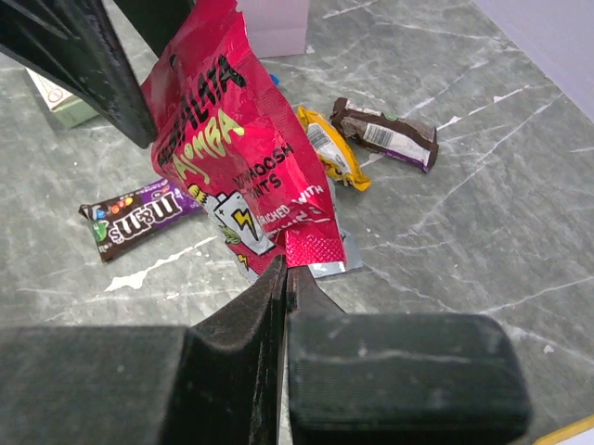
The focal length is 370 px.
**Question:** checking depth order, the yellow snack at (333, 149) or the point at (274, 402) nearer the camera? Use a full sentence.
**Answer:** When the yellow snack at (333, 149) and the point at (274, 402) are compared by distance to the camera, the closer is the point at (274, 402).

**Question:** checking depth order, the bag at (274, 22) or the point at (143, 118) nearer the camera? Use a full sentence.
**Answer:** When the bag at (274, 22) and the point at (143, 118) are compared by distance to the camera, the closer is the point at (143, 118).

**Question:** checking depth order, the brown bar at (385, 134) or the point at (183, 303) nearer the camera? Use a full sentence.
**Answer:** When the brown bar at (385, 134) and the point at (183, 303) are compared by distance to the camera, the closer is the point at (183, 303).

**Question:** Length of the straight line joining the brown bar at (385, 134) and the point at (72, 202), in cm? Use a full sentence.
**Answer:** Measured in 3D, the distance from the brown bar at (385, 134) to the point at (72, 202) is 34.1 centimetres.

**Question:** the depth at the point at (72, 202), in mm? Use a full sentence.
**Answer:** The point at (72, 202) lies at roughly 377 millimetres from the camera.

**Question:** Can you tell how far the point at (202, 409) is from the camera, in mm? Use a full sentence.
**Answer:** Measured from the camera, the point at (202, 409) is 30 millimetres away.

